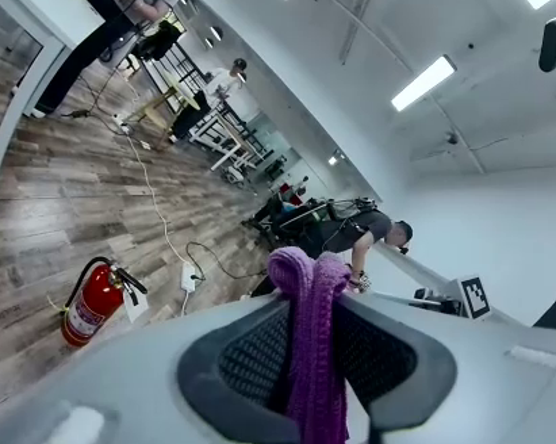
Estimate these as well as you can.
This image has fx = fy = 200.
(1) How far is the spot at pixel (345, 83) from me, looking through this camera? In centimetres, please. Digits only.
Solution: 338
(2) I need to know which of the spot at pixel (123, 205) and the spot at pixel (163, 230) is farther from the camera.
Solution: spot at pixel (163, 230)
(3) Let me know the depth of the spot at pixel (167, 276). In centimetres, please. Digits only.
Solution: 127
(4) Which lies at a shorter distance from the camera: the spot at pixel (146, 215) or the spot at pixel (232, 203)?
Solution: spot at pixel (146, 215)
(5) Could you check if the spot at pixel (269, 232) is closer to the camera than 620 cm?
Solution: Yes
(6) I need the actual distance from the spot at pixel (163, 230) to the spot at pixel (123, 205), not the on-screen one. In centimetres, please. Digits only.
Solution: 35
